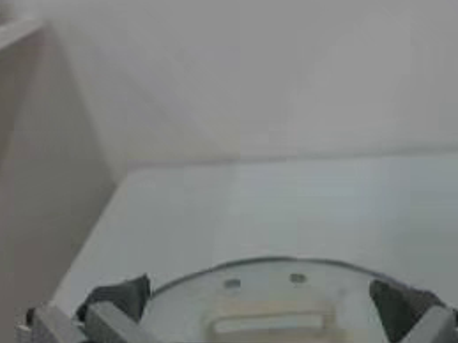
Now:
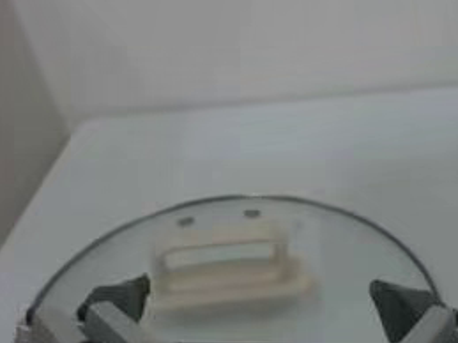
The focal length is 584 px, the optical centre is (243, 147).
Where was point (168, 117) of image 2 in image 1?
[214, 171]
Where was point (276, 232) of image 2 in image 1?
[323, 303]
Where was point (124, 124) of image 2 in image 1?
[171, 176]
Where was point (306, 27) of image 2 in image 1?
[352, 86]
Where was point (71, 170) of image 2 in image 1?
[119, 222]
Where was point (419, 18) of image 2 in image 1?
out of view
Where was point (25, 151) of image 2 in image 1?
[73, 198]
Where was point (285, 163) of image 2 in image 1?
[330, 224]
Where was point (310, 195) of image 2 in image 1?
[355, 259]
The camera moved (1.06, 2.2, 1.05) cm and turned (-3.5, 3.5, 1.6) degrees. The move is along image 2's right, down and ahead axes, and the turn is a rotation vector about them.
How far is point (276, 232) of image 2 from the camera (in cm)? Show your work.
In image 1: (323, 303)
Lens distortion: small
With the camera's turn undone = (323, 303) rotated by (3.5, -3.5, -1.6) degrees = (290, 263)
Disparity in y = 263 - 232 = 31 px
Pixels from centre = 263 - 147 = 116 px
Depth = (focal length · move down - pixels from centre · move ahead) / disparity = (584 · 2.2 - 116 · 1.05) / 31 = (1284.8 - 121.8) / 31 = 1163 / 31 = 37.5 cm
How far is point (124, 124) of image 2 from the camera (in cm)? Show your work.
In image 1: (171, 176)
Lens distortion: small
With the camera's turn undone = (171, 176) rotated by (3.5, -3.5, -1.6) degrees = (135, 143)
Disparity in y = 143 - 124 = 19 px
Pixels from centre = 143 - 147 = -4 px
Depth = (focal length · move down - pixels from centre · move ahead) / disparity = (584 · 2.2 - (-4) · 1.05) / 19 = (1284.8 - (-4.2)) / 19 = 1289 / 19 = 67.8 cm
